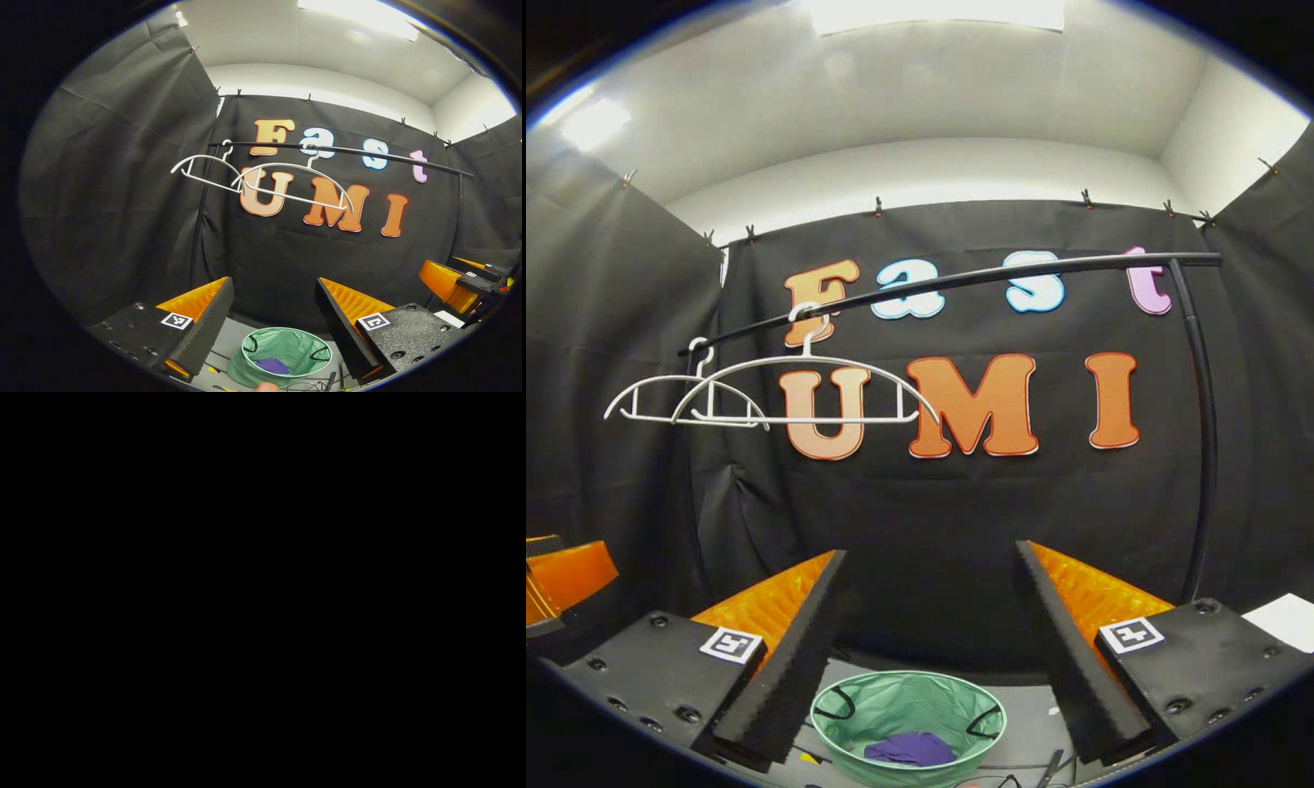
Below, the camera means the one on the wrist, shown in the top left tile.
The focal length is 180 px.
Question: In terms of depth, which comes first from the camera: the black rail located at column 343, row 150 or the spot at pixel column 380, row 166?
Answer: The black rail located at column 343, row 150.

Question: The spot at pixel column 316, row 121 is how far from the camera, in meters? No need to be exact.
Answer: About 1.03m.

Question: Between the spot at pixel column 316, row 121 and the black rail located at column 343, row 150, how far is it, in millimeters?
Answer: About 744mm.

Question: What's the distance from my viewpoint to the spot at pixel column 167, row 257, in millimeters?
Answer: About 803mm.

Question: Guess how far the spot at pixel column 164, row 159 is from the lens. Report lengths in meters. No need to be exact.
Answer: About 0.75m.

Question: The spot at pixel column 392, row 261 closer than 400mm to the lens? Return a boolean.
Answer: False

